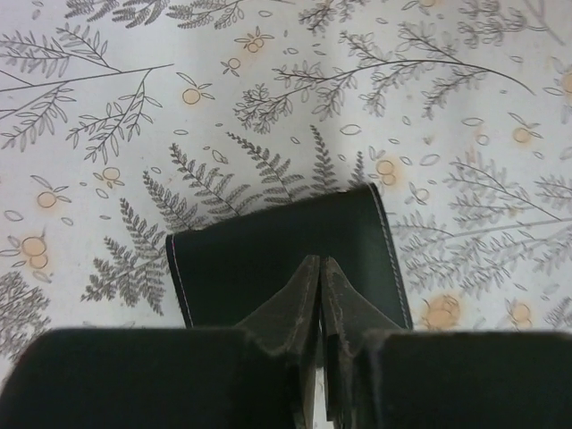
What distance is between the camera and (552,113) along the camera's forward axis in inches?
7.83

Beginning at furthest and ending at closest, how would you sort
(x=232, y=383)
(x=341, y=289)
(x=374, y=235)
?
(x=374, y=235), (x=341, y=289), (x=232, y=383)

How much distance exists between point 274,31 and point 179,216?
0.107 metres

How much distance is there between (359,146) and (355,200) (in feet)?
0.110

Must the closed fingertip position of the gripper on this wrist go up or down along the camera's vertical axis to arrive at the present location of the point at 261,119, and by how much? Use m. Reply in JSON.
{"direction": "up", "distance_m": 0.069}

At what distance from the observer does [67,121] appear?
0.202m

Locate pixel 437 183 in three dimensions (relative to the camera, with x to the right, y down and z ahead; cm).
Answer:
(8.1, -1.6, 20.0)

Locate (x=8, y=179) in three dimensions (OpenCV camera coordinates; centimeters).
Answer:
(-13.6, -1.7, 20.2)

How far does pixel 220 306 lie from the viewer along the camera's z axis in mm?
184

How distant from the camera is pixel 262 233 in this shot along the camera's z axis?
0.602ft

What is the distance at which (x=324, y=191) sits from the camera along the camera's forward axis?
0.658ft

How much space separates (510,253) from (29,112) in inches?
10.19

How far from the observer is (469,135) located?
0.200 m

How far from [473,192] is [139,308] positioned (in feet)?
0.604

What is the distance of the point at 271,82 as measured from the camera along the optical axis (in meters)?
0.201

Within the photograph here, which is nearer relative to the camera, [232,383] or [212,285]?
[232,383]

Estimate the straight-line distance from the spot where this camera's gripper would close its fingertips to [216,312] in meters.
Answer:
0.063

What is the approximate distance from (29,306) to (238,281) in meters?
0.108

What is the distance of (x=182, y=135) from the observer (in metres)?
0.201

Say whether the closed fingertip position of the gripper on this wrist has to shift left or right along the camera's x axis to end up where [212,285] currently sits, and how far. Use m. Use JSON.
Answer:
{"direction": "left", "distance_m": 0.047}

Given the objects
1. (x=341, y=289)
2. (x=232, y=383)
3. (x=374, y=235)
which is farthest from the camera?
(x=374, y=235)

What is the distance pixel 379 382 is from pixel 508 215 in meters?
0.204

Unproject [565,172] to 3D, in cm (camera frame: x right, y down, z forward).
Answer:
(15.4, -2.3, 19.9)

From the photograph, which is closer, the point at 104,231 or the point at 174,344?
the point at 174,344

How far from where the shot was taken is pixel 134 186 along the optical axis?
0.202 metres

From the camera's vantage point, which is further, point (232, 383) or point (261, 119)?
point (261, 119)

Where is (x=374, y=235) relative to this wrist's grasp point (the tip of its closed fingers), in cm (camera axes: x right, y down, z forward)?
(3.0, -1.0, 3.5)
